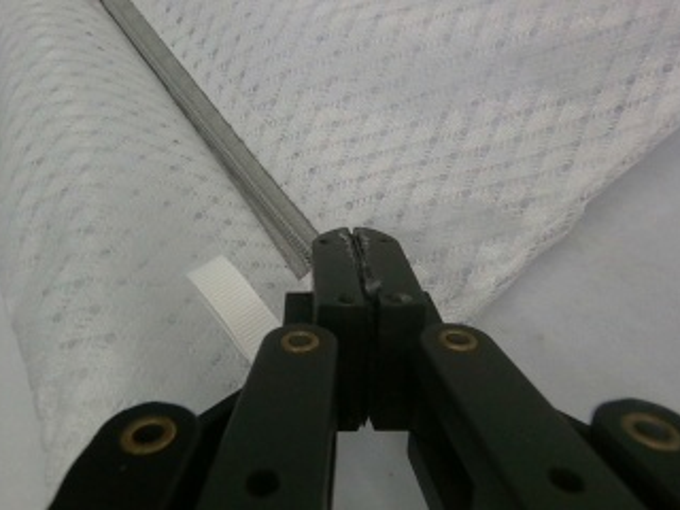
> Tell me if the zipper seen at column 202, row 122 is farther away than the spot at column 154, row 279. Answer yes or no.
yes
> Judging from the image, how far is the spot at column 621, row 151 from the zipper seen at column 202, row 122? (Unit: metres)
Best guess: 0.107 m.
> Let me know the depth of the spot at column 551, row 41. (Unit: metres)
About 0.111 m.
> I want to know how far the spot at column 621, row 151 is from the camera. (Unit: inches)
It's roughly 3.9 in from the lens.
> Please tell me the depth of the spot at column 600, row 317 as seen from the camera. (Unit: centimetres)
I'd say 10.5 cm.
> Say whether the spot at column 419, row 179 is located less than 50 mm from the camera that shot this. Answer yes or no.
no
